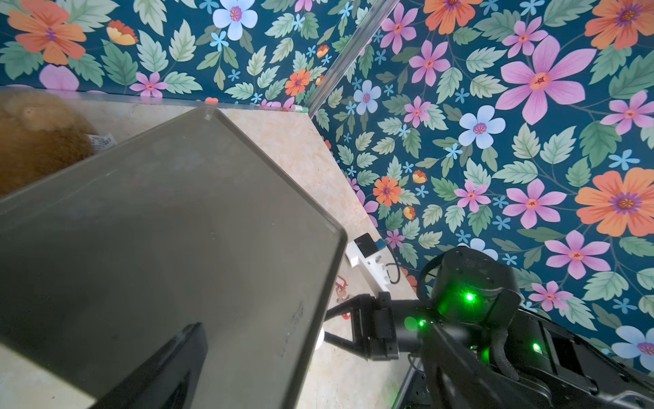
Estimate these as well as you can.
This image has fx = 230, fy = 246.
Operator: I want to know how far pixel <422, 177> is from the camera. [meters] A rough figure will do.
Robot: 0.64m.
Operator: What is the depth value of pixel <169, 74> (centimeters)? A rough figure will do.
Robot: 45cm.
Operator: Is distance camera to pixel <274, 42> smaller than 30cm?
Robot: No.
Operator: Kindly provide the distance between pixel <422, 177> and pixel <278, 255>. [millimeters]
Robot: 563mm.
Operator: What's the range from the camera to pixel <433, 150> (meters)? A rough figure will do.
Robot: 0.61m.
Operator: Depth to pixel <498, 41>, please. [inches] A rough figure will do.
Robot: 19in.
